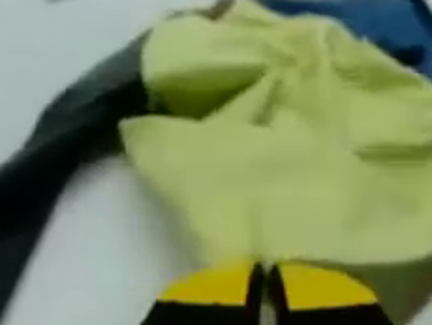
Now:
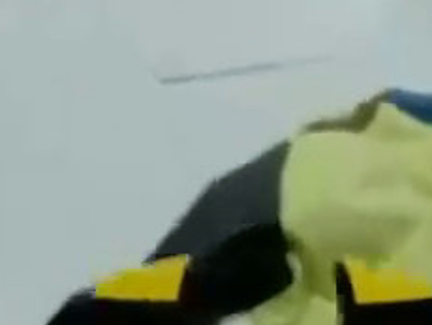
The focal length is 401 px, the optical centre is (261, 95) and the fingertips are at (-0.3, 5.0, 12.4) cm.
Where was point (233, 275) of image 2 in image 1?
[87, 126]
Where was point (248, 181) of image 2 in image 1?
[117, 62]
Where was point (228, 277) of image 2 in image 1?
[81, 128]
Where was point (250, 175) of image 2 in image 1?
[119, 58]
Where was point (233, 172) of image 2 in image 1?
[102, 60]
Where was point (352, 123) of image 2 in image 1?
[209, 12]
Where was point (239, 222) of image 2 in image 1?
[102, 90]
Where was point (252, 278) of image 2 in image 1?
[106, 131]
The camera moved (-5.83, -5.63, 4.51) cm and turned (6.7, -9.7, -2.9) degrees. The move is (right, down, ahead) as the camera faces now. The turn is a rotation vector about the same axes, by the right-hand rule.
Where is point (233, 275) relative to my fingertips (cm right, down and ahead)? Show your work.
In image 1: (87, 126)
Lens distortion: too large to triangulate
Depth ≈ 21.9 cm
Right of the camera ≈ -1.6 cm
Down from the camera ≈ 10.6 cm
From the fingertips = (right, down, depth) - fingertips = (-1.6, 10.6, 21.9) - (-0.3, 5.0, 12.4) = (-1.3, 5.6, 9.5) cm
Between the fingers? no
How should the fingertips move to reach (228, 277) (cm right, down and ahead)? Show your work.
In image 1: (81, 128)
Lens distortion: too large to triangulate
Depth ≈ 21.7 cm
Right of the camera ≈ -2.0 cm
Down from the camera ≈ 10.6 cm
From the fingertips = (right, down, depth) - fingertips = (-2.0, 10.6, 21.7) - (-0.3, 5.0, 12.4) = (-1.7, 5.6, 9.3) cm
Between the fingers? no
